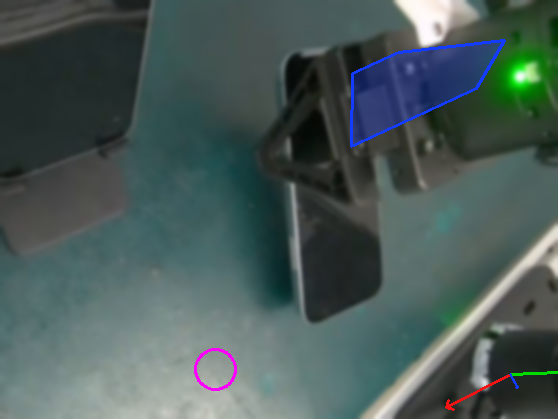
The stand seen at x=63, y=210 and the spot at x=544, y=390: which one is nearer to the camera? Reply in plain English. It looks like the stand seen at x=63, y=210 is nearer.
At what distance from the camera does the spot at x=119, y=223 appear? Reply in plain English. That's 29.9 cm.
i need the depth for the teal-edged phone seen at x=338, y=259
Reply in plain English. It's 33.9 cm away.
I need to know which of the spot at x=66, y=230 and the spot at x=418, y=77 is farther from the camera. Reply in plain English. The spot at x=66, y=230, it's more distant.
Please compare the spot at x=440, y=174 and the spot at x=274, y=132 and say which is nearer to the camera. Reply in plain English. Should be the spot at x=440, y=174.
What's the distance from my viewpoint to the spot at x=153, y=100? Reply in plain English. I'd estimate 32.3 cm.
